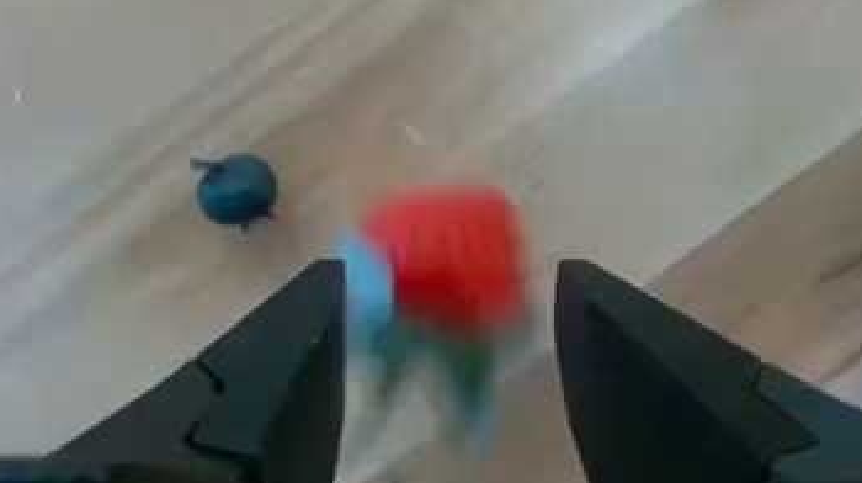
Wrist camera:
Query: Tell me the width of the small dark berry in the real world. (Unit: millimeters) Roughly is fine. Reply in plain English.
Result: 15 millimeters or so.
Query: Estimate depth: the small dark berry. (Unit: millimeters) Roughly is fine. Reply in plain English.
Result: Somewhere near 151 millimeters.
